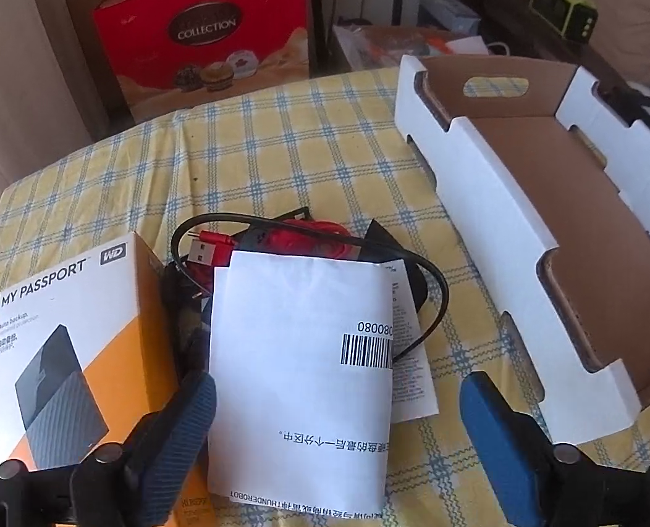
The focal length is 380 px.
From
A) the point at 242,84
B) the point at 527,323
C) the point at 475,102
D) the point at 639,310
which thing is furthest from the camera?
the point at 242,84

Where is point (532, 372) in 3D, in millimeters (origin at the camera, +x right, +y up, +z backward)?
(103, -54, -164)

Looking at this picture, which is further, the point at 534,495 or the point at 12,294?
the point at 12,294

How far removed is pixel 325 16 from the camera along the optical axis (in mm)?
772

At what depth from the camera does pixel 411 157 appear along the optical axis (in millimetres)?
262

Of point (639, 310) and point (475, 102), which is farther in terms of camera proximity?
point (475, 102)

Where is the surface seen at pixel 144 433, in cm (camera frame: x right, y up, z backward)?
(-4.3, -4.0, -7.7)

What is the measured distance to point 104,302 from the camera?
152 mm

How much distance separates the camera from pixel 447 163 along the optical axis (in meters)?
0.211

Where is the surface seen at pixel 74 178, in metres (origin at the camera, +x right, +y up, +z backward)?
(-0.210, 0.073, -0.265)

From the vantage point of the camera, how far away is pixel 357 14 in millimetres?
903

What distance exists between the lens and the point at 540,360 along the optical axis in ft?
0.506

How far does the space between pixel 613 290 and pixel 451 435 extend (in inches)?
5.81

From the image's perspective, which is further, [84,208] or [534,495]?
[84,208]

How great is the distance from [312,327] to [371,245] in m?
0.060

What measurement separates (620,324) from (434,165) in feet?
0.517

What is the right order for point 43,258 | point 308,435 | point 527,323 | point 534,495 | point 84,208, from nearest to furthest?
point 534,495, point 308,435, point 527,323, point 43,258, point 84,208

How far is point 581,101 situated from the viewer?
10.24 inches

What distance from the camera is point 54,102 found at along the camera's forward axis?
387mm

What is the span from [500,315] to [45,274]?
247 millimetres

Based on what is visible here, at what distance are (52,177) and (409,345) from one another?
319 mm

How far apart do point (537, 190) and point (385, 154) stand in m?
0.114

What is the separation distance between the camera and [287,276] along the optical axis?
15.7 centimetres
